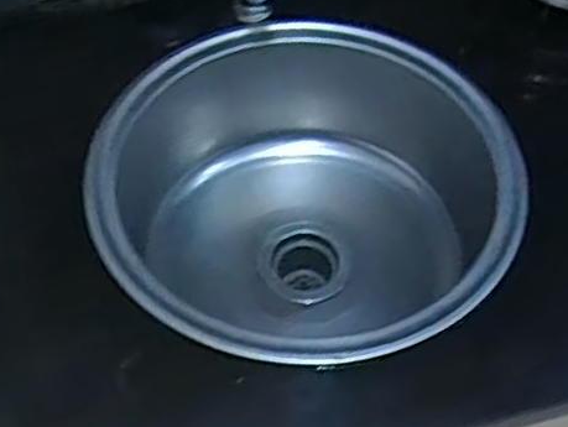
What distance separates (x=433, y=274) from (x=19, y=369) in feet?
1.649

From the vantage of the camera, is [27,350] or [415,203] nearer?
[27,350]

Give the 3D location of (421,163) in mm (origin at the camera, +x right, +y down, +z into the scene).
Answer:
(158, -57, 985)

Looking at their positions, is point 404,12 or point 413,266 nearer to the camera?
point 413,266

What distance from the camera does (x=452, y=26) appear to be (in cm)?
113.0

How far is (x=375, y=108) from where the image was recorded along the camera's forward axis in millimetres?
987

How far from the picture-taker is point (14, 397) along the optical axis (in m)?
0.690

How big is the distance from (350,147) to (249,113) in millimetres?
128

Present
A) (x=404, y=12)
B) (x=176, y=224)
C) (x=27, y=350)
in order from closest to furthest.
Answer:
(x=27, y=350) → (x=176, y=224) → (x=404, y=12)

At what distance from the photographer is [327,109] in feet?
3.293

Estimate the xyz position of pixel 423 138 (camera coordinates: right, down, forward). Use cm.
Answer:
(15.7, -8.5, 96.3)

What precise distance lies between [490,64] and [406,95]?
214mm

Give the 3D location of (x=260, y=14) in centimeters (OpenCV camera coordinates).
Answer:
(-2.7, -22.9, 99.6)

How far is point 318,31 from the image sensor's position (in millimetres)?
987

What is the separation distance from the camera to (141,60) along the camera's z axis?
1004 millimetres

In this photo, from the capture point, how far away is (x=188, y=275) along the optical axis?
95.3cm

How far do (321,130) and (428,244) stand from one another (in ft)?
0.609

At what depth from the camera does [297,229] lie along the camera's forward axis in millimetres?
1002

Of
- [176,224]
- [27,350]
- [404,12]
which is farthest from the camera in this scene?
[404,12]

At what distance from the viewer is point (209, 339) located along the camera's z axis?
717 millimetres

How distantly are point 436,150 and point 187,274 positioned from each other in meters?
0.309

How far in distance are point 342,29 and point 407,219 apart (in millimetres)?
236
